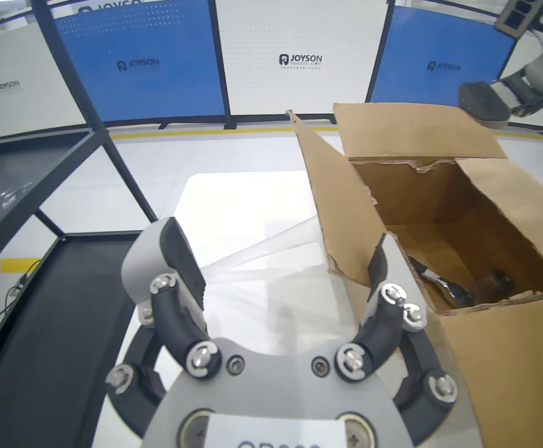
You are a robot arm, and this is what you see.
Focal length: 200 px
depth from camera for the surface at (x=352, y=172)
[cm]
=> 27.1
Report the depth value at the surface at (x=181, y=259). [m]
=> 0.094
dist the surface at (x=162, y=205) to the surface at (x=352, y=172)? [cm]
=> 142.9
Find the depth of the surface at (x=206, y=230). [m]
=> 0.427
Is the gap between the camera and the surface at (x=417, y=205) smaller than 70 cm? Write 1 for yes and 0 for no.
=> 1
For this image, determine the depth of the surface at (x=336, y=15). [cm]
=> 160.3
